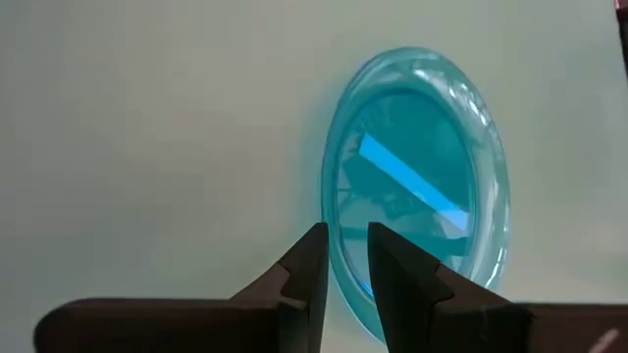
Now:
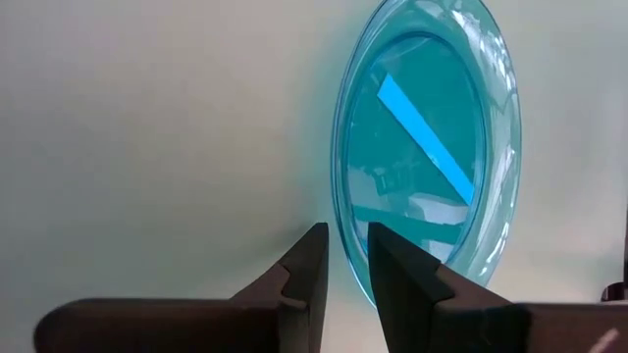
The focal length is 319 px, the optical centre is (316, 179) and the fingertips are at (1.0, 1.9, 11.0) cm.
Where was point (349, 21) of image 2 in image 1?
[333, 84]
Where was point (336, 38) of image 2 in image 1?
[321, 98]
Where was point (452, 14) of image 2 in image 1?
[415, 71]
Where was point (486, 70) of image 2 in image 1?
[461, 112]
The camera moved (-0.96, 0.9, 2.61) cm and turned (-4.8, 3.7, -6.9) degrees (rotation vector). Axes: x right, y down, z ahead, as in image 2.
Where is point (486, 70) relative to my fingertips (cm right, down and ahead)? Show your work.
Same point in image 1: (461, 112)
Lens distortion: small
Without the rotation = (461, 112) rotated by (4.8, -3.7, 6.9) degrees = (448, 103)
Parallax in x = 448 - 486 = -38 px
Pixels from centre = 448 - 316 = 132 px
Depth = (focal length · move right - pixels from centre · move ahead) / parallax = (319 · (-0.96) - 132 · 2.61) / (-38) = (-306.24 - 344.52) / (-38) = -650.76 / (-38) = 17.1 cm
Right of the camera ≈ 9.2 cm
Down from the camera ≈ -6.0 cm
From the fingertips = (right, down, depth) - fingertips = (9.2, -6.0, 17.1) - (1.0, 1.9, 11.0) = (8.2, -7.9, 6.1) cm
Would closing now pinch that exact spot? no
